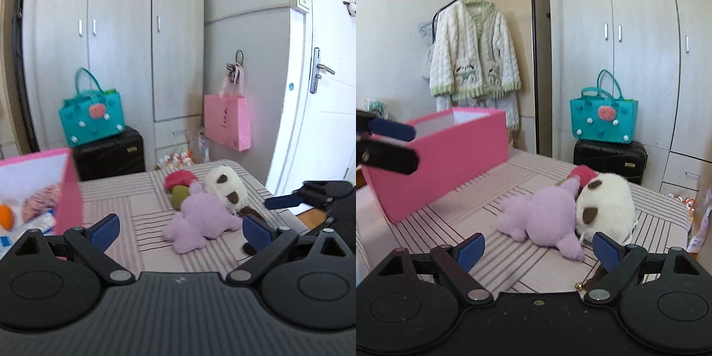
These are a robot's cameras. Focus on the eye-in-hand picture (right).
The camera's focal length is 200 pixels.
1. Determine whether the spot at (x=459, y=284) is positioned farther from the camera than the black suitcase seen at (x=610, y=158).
No.
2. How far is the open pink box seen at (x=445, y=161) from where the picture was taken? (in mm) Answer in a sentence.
The open pink box seen at (x=445, y=161) lies at roughly 316 mm from the camera.
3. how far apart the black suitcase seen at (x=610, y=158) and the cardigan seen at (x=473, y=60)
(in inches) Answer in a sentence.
Between the black suitcase seen at (x=610, y=158) and the cardigan seen at (x=473, y=60), the distance is 35.0 in.
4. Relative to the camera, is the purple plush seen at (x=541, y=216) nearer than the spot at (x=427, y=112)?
Yes.
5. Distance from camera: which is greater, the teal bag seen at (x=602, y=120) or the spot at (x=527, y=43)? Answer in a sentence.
Of the teal bag seen at (x=602, y=120) and the spot at (x=527, y=43), the more remote from the camera is the spot at (x=527, y=43).
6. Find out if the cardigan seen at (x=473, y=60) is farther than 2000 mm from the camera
No.
